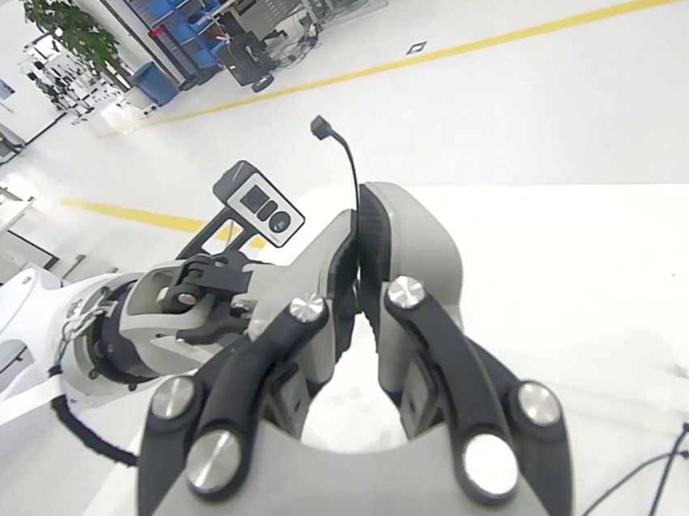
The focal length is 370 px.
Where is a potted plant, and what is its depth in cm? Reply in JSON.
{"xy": [50, 10], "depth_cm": 444.7}
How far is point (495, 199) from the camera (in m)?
0.45
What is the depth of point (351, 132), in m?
2.18
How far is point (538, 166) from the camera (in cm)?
137.7
